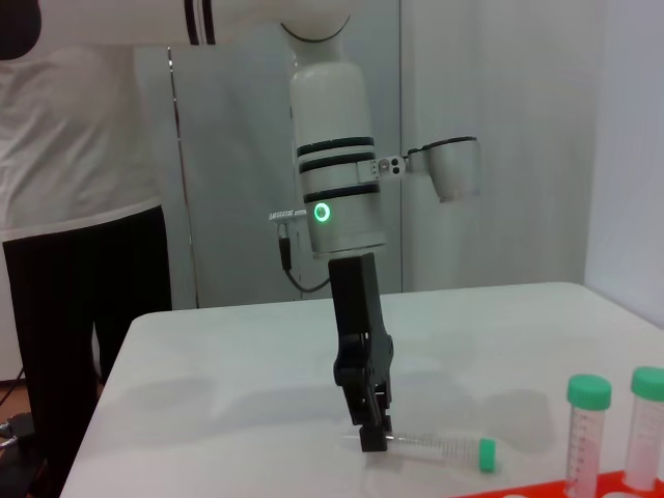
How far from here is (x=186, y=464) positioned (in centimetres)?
47.7

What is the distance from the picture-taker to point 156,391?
1.930 feet

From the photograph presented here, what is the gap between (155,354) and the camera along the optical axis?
26.28 inches

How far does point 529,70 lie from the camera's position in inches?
41.77

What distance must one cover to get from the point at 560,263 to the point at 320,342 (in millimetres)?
503

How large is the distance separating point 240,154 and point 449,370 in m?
1.23

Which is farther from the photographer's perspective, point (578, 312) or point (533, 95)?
point (533, 95)

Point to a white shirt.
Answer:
(72, 208)

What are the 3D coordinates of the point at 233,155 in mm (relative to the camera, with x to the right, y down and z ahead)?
(-289, -263, 1729)

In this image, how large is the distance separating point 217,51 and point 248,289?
671mm

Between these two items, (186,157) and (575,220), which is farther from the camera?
(186,157)

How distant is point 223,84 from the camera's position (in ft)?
5.47

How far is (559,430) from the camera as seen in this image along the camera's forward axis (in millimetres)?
520

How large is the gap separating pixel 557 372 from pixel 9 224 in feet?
2.65

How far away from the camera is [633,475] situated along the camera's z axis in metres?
0.36

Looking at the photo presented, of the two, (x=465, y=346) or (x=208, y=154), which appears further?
(x=208, y=154)

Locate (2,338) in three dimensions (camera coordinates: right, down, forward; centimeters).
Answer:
(-96.5, 25.3, 182.0)

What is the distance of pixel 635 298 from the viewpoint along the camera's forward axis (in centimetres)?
77.5
